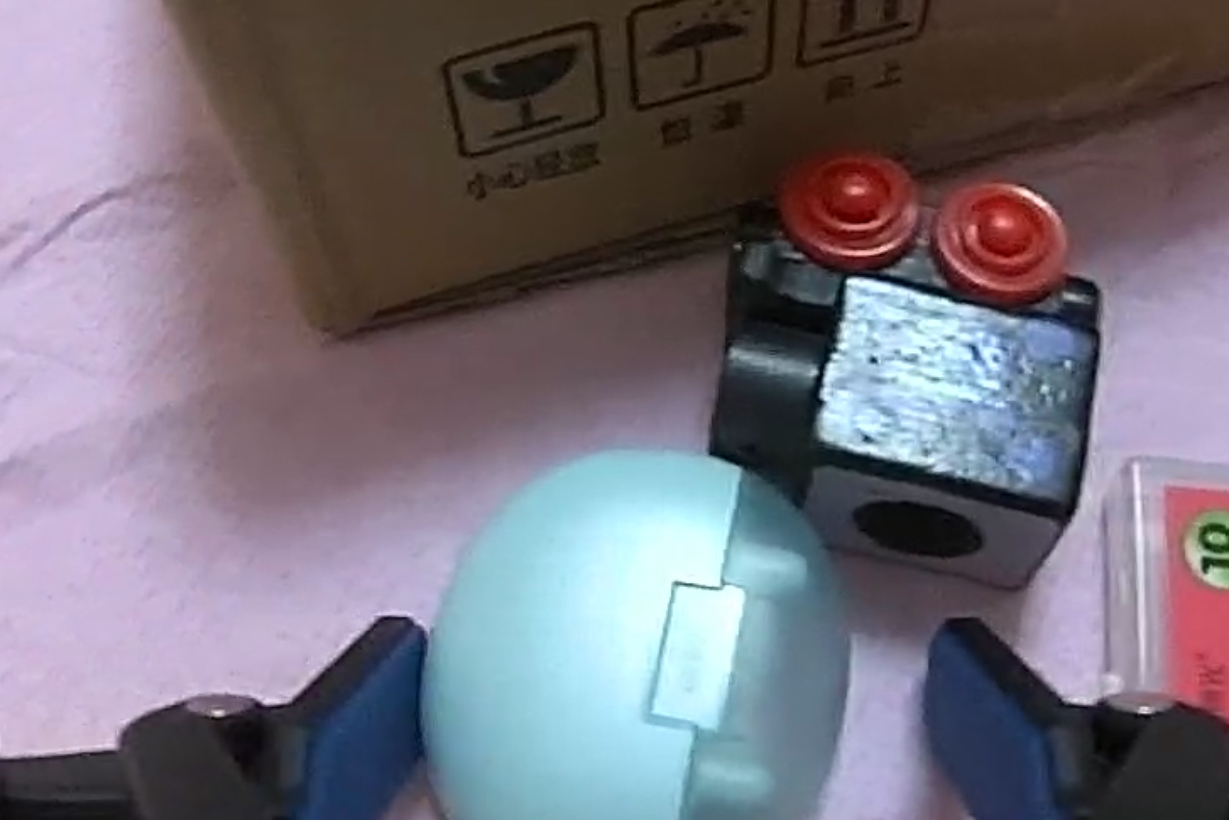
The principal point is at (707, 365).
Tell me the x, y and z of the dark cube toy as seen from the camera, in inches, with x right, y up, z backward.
(1.1, -0.3, -6.1)
